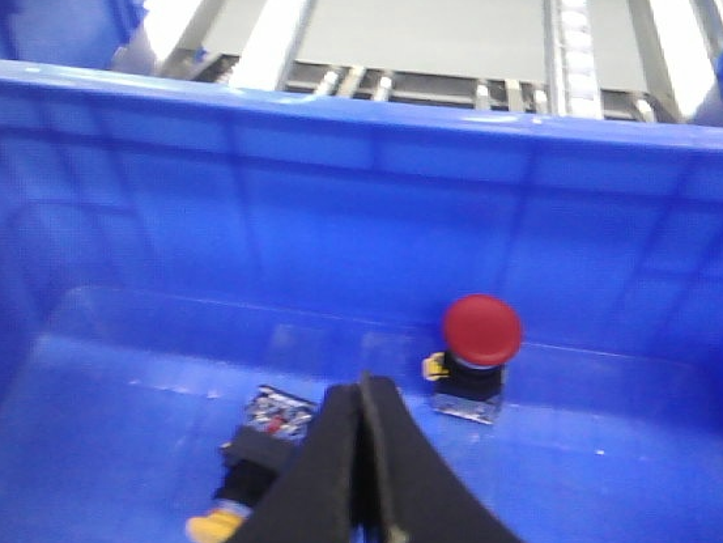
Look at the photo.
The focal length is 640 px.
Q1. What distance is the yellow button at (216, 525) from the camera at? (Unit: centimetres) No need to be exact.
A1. Estimated at 29 centimetres.

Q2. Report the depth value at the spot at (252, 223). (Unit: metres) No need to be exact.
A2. Looks like 0.33 metres.

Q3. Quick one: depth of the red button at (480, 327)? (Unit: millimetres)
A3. That's 297 millimetres.

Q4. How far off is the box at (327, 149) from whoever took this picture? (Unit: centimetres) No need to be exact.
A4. Around 28 centimetres.

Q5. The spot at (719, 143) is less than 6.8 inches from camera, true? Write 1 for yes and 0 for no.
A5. 0

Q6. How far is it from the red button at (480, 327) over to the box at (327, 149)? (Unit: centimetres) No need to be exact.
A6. approx 11 centimetres

